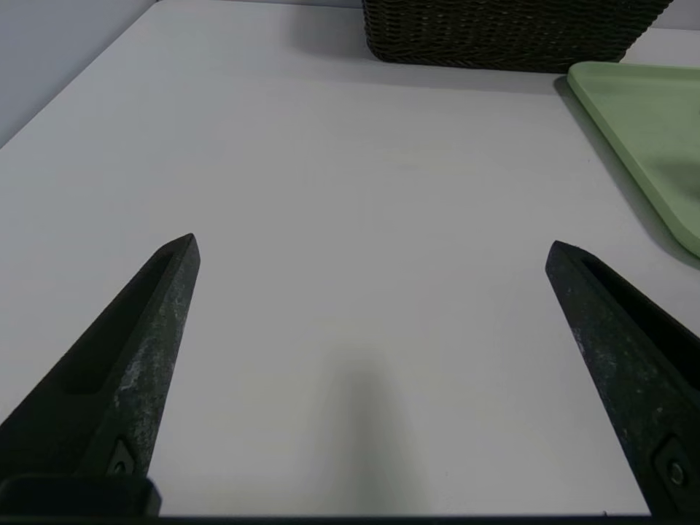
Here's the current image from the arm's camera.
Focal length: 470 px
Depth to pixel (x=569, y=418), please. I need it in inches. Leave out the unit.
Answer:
7.5
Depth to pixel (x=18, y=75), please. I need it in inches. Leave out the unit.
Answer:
13.0
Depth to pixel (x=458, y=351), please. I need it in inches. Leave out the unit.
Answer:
8.3
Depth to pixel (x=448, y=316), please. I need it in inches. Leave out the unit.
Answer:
8.9
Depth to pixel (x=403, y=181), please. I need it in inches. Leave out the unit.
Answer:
12.0
